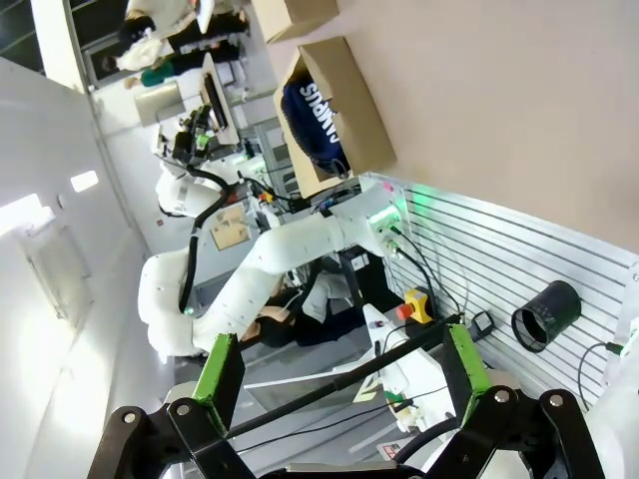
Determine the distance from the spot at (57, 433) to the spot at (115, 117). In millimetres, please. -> 5028 millimetres.
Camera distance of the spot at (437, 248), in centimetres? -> 85.5 centimetres.
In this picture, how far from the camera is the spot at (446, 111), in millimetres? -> 425 millimetres.
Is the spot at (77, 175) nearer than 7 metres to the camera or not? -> Yes.
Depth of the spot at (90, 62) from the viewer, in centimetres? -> 449.6 centimetres.
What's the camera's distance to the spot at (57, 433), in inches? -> 62.8 inches.
